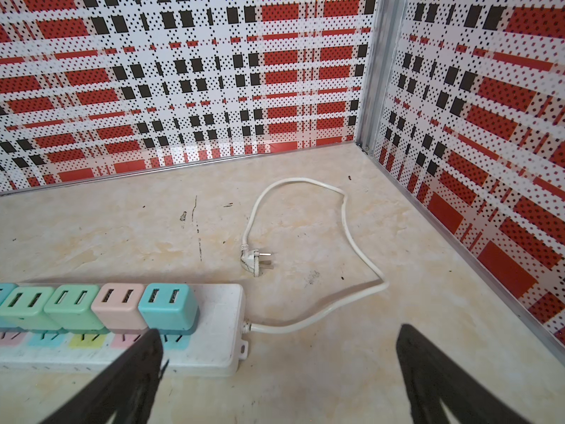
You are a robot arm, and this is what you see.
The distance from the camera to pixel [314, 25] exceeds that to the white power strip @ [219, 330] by 21.6 cm.
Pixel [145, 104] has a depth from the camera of 47.0 cm.
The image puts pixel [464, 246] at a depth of 39.3 cm.
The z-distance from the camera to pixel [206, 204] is 41.4 cm.
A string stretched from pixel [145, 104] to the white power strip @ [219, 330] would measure 45.0 cm.
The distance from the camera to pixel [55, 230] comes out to 37.6 cm.
